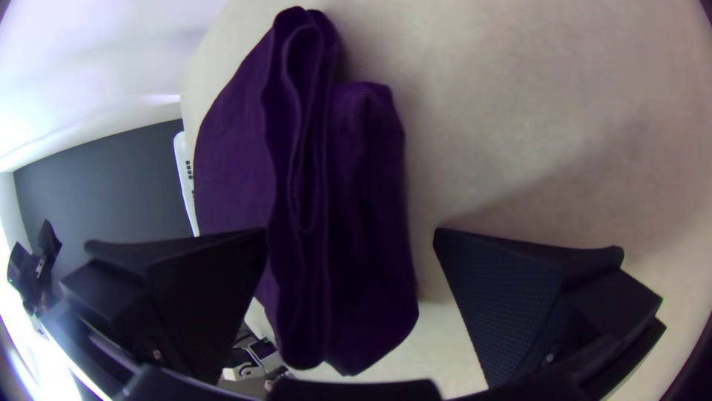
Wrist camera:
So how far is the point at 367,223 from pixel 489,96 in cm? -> 7.4 centimeters
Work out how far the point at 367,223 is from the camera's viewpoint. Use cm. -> 11.2 centimeters
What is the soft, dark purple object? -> It is a folded piece of fabric.
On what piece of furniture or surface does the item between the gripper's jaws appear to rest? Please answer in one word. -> Table
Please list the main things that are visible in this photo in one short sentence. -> The photo shows a folded purple cloth, a pale tabletop, black gripper jaws and part of a white object at the table's edge.
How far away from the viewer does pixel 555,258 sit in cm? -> 4.4 centimeters
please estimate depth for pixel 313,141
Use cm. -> 9.2 centimeters
